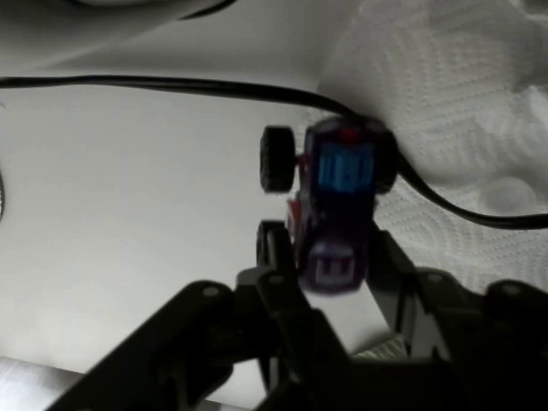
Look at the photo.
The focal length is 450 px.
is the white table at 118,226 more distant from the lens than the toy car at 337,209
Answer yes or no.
yes
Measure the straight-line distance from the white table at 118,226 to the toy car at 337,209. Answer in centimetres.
I'd say 18.2 cm.
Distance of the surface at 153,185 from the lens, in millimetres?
Estimated at 267 mm.
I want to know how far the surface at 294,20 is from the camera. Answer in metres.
Close to 0.208 m.
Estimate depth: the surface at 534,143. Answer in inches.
Estimated at 8.8 in.
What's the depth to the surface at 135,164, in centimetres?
Roughly 26.0 cm from the viewpoint.
